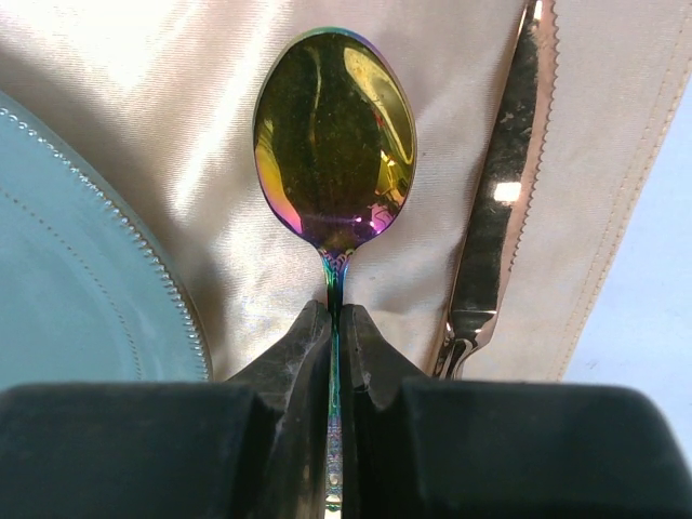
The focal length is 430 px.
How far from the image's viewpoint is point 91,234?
122 mm

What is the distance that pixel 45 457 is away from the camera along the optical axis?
29mm

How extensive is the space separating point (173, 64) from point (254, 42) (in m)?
0.023

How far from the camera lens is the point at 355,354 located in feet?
0.304

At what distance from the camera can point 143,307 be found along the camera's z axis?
136 millimetres

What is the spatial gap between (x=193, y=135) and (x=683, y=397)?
225 millimetres

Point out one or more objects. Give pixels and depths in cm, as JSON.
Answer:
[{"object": "spoon", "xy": [333, 134], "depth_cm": 10.4}]

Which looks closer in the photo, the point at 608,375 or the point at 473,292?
the point at 473,292

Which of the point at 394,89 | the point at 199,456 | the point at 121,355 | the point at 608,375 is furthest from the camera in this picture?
the point at 608,375

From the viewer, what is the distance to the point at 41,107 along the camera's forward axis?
11.9 cm

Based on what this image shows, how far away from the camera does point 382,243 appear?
14.4 cm

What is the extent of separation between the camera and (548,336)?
6.49 inches

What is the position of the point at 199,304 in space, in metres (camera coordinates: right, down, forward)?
(-0.051, 0.017, 0.152)

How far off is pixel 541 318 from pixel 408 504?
149 mm

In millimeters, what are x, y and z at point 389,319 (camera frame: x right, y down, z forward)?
(18, 24, 160)

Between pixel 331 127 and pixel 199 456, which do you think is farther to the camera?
pixel 331 127

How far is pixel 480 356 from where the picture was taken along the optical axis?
169 millimetres

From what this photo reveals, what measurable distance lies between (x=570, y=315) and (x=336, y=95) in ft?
0.401
